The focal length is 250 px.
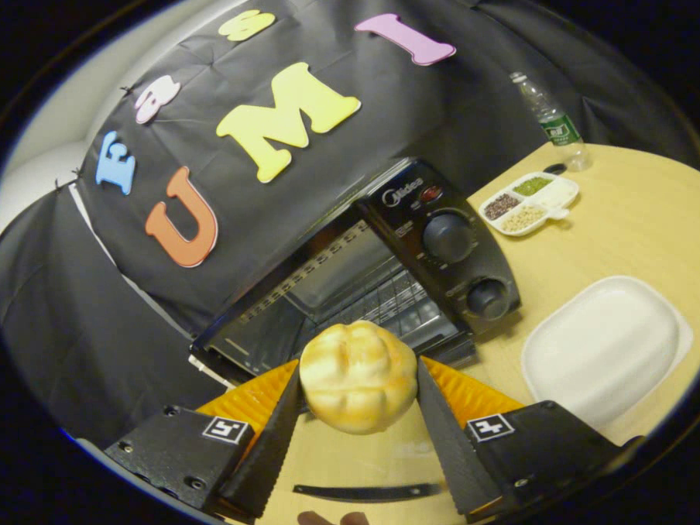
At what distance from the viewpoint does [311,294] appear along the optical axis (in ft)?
1.651

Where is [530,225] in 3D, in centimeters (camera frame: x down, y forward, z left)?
(-6.4, 30.1, -27.1)

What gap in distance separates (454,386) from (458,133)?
661mm

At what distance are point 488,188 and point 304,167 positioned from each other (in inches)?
18.75

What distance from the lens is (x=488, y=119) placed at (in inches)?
19.21

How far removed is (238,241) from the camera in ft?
2.360

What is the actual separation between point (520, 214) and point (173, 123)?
1.056m

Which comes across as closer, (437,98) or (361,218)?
(361,218)

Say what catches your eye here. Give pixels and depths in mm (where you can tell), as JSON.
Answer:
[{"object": "open oven", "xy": [352, 291]}, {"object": "bun", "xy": [358, 376], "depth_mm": 112}, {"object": "white plate", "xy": [600, 349]}]

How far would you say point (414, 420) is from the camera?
210 millimetres

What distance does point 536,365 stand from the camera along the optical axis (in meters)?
0.166

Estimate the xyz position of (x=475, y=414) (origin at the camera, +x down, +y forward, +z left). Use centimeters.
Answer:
(7.0, 7.3, -5.1)

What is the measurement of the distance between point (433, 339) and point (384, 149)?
0.537 m

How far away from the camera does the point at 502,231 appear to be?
13.64 inches

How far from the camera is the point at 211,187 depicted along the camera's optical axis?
0.663m

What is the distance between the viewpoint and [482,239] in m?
0.181

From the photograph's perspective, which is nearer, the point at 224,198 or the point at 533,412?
the point at 533,412
